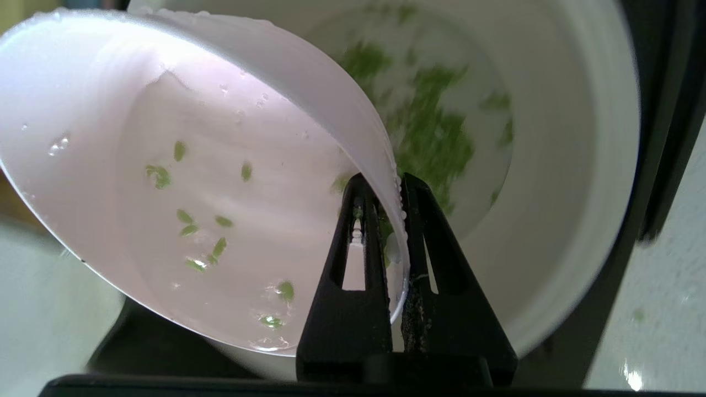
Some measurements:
* **pixel (572, 366) z-depth:** 12.7 inches
* **camera range to pixel (595, 347):** 12.5 inches
* **pixel (589, 343) distance to camera:** 12.5 inches
